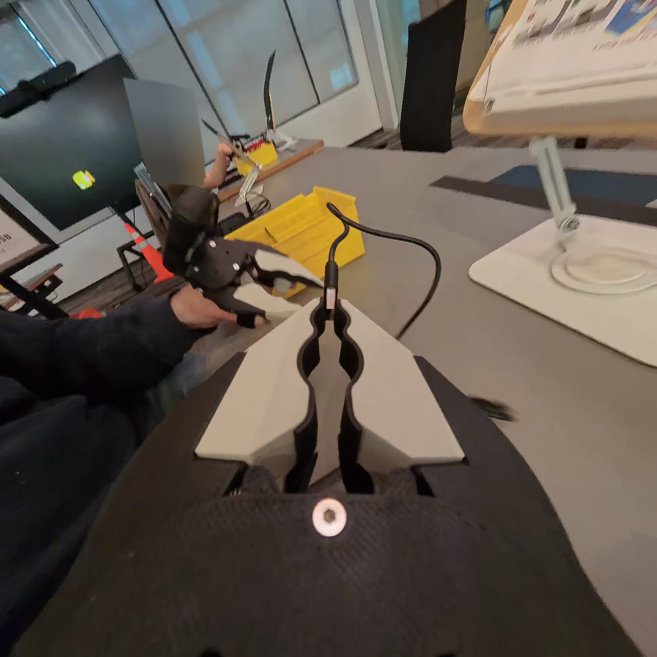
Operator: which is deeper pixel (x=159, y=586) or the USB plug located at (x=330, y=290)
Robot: It's the USB plug located at (x=330, y=290).
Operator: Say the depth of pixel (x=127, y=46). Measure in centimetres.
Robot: It's 345.3 cm away.
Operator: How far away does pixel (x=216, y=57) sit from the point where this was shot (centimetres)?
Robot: Its depth is about 376.5 cm.
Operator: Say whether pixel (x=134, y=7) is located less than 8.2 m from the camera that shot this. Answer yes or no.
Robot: yes
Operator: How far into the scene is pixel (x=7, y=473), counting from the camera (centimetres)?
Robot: Maybe 22.9 cm.
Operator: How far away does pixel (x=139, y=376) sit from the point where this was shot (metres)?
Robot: It's about 0.395 m away.
